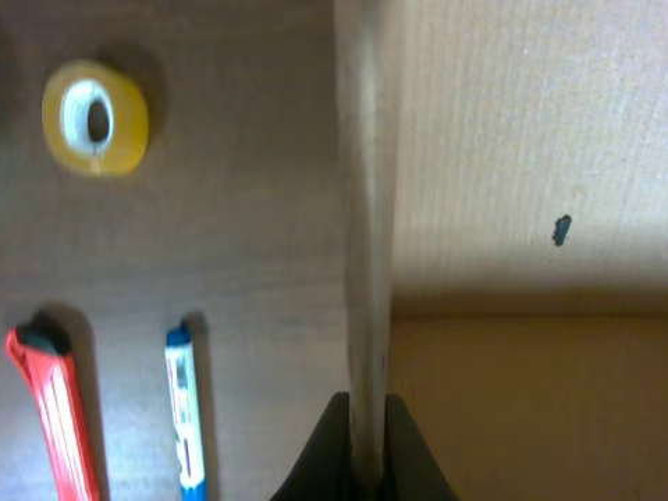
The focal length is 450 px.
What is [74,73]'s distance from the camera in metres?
0.252

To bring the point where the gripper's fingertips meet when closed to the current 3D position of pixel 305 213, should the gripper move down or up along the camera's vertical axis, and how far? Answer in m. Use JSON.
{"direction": "up", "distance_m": 0.056}

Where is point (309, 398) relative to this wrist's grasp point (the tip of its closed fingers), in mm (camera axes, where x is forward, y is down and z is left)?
(190, 58, 22)

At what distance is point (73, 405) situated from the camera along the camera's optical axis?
29.6 centimetres

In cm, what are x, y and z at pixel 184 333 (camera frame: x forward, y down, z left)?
(28.1, 5.0, 9.0)

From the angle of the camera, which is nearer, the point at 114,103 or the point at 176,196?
the point at 114,103

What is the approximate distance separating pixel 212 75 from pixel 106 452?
0.253 metres

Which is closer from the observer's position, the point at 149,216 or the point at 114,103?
the point at 114,103

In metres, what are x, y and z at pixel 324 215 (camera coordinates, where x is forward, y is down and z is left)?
(0.265, -0.021, 0.005)

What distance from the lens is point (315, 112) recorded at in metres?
0.256

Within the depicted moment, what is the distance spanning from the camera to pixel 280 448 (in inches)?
11.56

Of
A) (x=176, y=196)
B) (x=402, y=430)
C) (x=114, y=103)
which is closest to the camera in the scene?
(x=402, y=430)

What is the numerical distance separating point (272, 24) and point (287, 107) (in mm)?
46

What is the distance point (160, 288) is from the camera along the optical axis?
0.286 metres

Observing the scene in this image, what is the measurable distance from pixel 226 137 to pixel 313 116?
52 mm

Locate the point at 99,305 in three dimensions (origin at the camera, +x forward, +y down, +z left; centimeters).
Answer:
(29.3, 3.4, 14.6)

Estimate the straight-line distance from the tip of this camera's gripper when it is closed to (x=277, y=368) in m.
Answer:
0.198

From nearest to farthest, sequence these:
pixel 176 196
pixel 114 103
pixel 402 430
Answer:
1. pixel 402 430
2. pixel 114 103
3. pixel 176 196

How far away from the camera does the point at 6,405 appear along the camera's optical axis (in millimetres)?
314

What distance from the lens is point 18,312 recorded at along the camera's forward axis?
0.989 ft

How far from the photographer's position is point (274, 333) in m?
0.281

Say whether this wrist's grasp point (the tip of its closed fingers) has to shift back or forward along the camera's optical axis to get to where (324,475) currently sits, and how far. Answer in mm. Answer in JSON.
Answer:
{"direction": "back", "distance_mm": 33}

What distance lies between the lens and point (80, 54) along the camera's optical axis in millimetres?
269

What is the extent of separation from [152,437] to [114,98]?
211 mm

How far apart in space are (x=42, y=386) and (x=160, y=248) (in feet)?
0.374

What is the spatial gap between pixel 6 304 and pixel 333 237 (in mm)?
215

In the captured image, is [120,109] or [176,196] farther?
[176,196]
